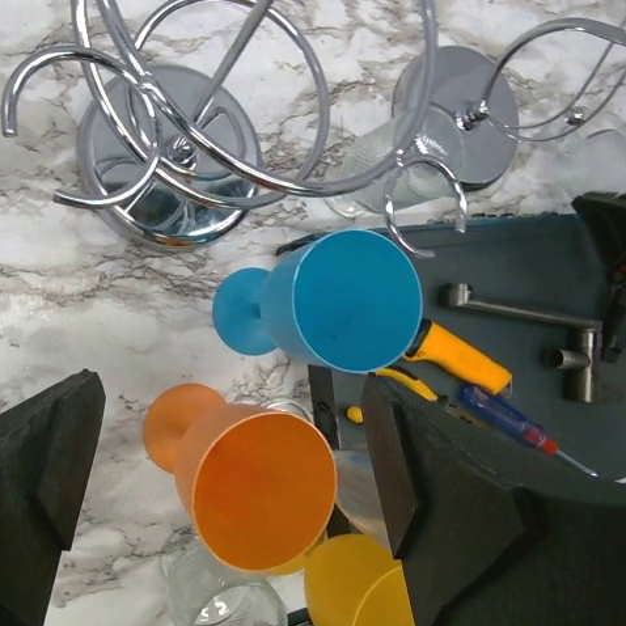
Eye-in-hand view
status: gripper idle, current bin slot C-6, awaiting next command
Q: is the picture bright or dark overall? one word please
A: bright
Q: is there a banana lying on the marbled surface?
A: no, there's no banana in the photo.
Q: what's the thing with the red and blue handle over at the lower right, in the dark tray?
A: it's a screwdriver.
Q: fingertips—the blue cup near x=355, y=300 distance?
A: 0.213 m
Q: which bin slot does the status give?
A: the status gives bin slot C-6.
